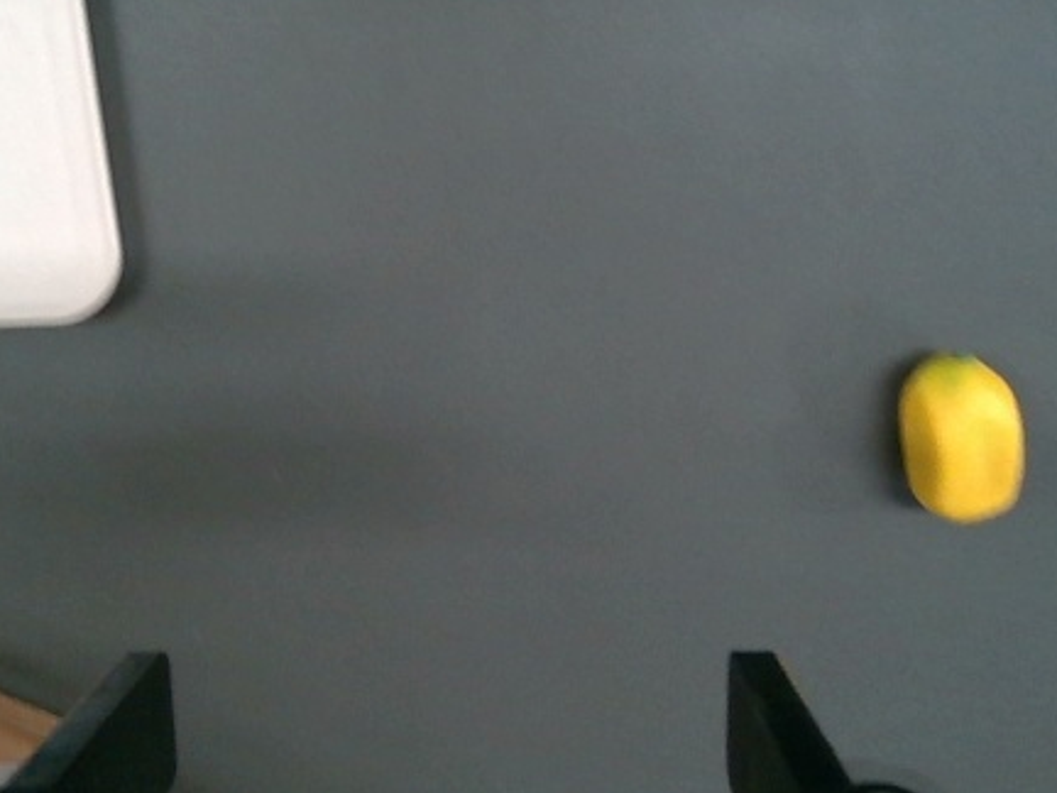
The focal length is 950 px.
What's the physical length of the lemon?

7.9 centimeters

Estimate the distance from the camera to the lemon.

42.0 centimeters

